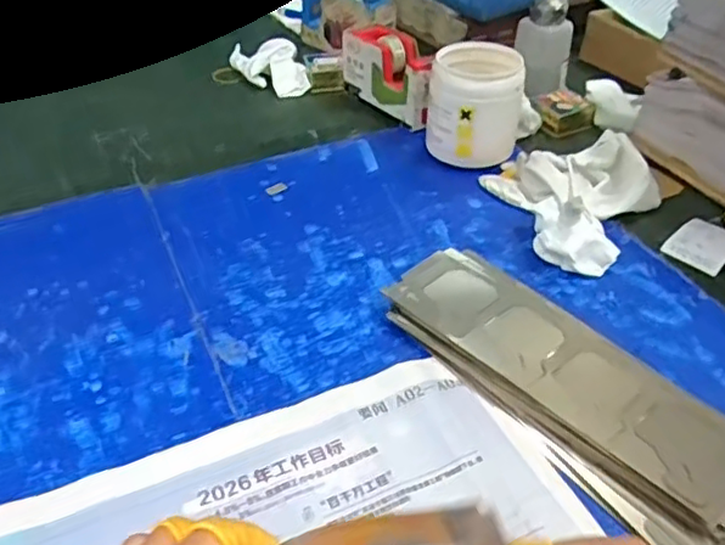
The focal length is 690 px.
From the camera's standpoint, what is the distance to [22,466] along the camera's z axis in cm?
44.7

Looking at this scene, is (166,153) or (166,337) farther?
(166,153)

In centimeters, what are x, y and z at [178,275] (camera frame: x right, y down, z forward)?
(-15.9, 0.3, 59.3)

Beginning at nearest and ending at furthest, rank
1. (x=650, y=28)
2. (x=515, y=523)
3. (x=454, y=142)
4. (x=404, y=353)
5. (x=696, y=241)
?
1. (x=515, y=523)
2. (x=404, y=353)
3. (x=696, y=241)
4. (x=454, y=142)
5. (x=650, y=28)

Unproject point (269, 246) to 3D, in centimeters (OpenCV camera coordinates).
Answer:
(-8.5, -2.4, 62.4)

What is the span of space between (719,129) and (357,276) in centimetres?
37.2

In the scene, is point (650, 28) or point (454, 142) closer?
point (454, 142)

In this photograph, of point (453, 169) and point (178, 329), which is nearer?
point (178, 329)

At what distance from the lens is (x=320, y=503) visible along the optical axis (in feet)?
1.41

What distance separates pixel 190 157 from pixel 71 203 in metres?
0.14

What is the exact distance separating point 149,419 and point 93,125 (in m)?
0.45

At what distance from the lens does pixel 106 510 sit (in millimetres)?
420

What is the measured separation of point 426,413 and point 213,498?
0.497 feet

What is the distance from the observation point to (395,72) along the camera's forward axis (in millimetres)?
776

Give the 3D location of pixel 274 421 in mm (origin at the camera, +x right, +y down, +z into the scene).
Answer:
(-61, 103, 475)

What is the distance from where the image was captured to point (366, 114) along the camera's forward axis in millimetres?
821

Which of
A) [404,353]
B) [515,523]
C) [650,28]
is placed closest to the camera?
[515,523]

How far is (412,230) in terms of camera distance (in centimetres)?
64.2

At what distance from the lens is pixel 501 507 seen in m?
0.42

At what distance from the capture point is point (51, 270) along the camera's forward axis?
0.60m

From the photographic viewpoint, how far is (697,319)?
1.808 ft

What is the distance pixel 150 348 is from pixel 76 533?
0.508 ft

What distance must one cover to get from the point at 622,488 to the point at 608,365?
0.09 metres
